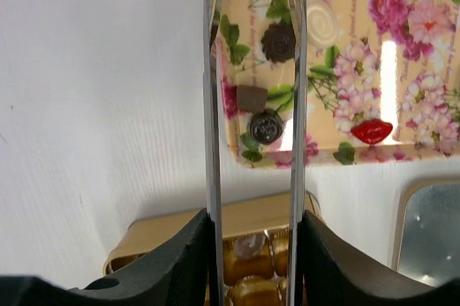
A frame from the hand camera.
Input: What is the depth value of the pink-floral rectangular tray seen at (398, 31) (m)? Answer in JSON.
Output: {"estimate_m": 0.257}
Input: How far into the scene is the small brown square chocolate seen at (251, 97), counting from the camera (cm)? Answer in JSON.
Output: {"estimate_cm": 25.8}
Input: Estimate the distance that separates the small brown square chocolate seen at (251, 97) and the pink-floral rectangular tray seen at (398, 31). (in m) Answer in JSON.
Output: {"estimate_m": 0.121}
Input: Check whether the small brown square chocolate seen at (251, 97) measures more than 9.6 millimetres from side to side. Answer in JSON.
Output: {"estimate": true}
